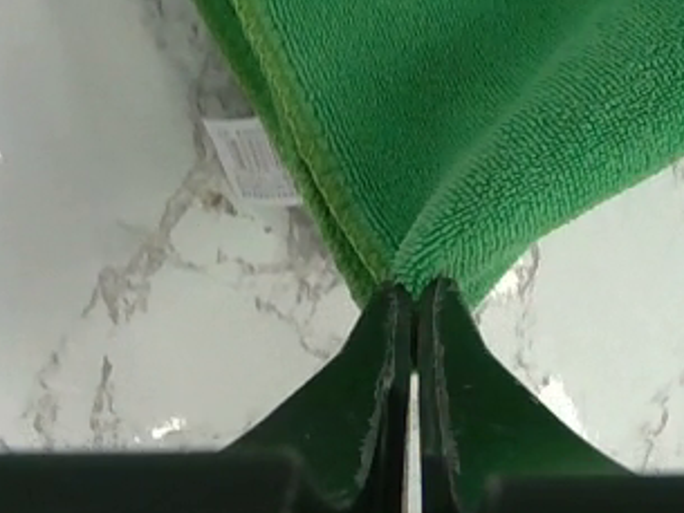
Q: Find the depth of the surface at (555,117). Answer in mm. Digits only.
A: 152
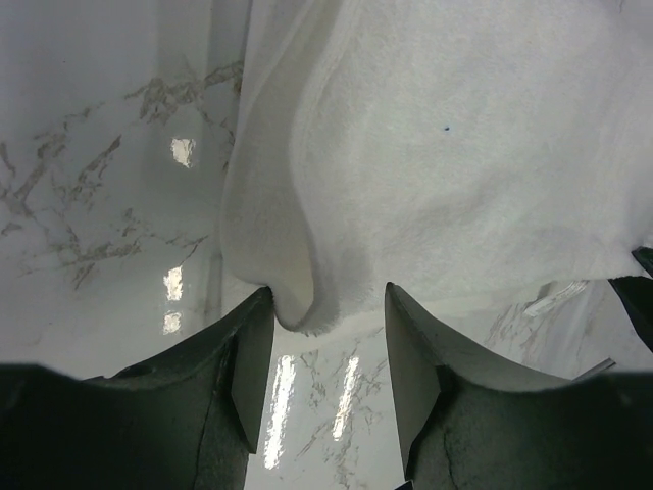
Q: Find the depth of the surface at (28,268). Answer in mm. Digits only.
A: 126
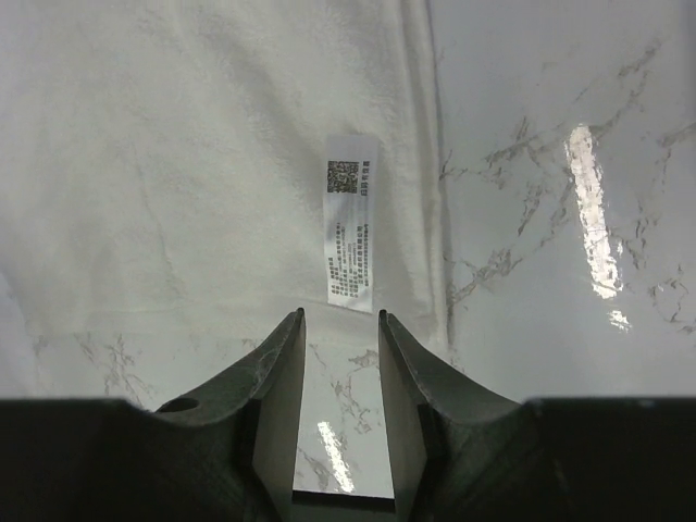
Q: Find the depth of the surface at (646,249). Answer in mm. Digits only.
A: 187
